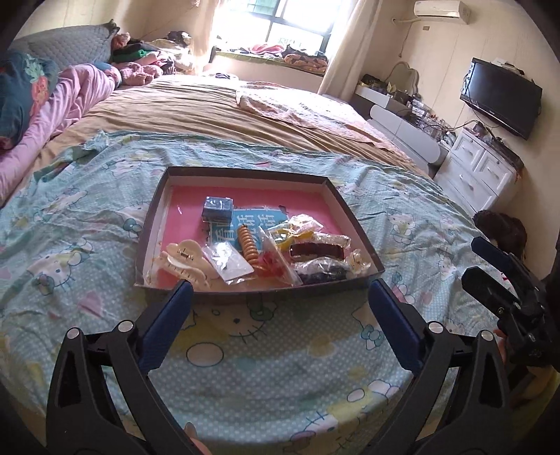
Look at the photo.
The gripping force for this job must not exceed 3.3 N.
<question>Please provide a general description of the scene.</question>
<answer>The photo shows a bedroom with a bed covered in patterned fabric, on which a container of assorted small items rests. Clothing and other fabrics are piled near a bright window, and a screen and an air conditioner are mounted on the wall to the right. Black gripper parts are visible along the lower and right edges.</answer>
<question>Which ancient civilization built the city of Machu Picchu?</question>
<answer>Machu Picchu was built by the Inca civilization.</answer>
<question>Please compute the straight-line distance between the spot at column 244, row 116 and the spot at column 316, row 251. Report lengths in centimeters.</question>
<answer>64.8 centimeters</answer>
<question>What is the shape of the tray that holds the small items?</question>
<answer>The tray is rectangular.</answer>
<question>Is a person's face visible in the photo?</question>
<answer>No, no person's face is visible in the photo.</answer>
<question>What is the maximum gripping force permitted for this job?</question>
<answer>3.3 N</answer>
